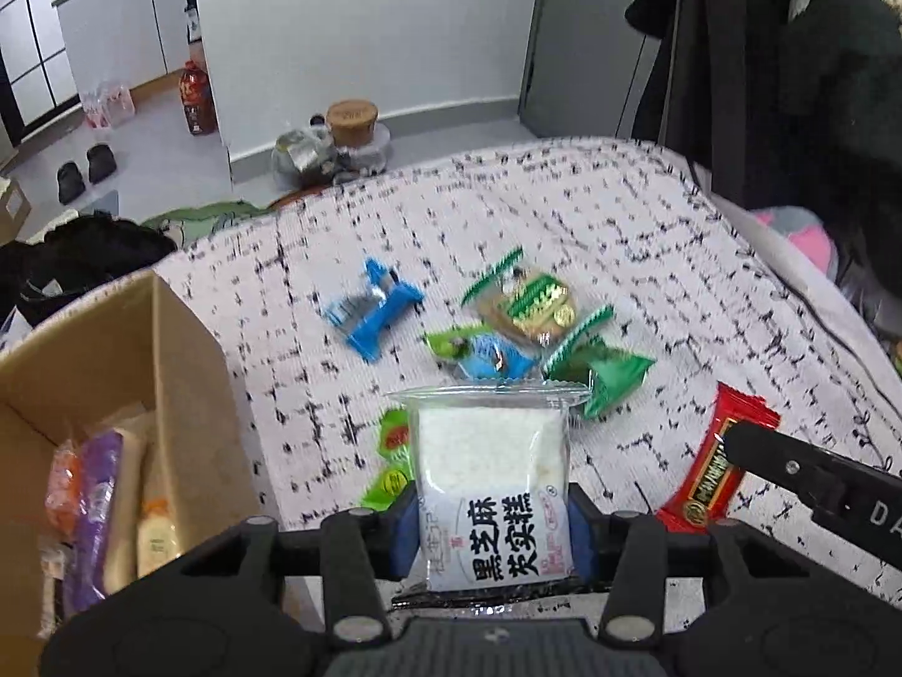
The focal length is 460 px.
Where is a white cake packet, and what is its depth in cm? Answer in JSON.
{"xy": [494, 483], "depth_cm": 13.5}
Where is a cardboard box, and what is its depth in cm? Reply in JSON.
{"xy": [181, 371], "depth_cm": 17.5}
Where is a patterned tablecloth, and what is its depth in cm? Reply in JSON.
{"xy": [624, 233], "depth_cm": 34.9}
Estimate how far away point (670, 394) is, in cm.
27.6
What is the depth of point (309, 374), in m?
0.269
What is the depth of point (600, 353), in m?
0.253
